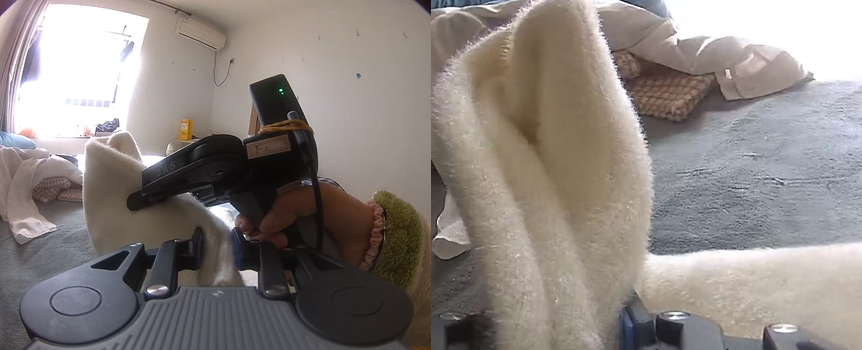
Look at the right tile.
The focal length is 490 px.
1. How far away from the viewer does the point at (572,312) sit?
10.8 centimeters.
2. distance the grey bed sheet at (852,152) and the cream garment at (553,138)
34.4 centimeters.
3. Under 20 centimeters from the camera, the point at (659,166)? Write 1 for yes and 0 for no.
0
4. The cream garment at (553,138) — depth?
13.3 centimeters.
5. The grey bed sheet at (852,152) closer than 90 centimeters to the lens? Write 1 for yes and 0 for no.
1
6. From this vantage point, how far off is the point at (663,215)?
38.7 centimeters.
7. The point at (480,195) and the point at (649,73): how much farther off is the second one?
49.3 centimeters.
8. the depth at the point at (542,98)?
13.7 centimeters.
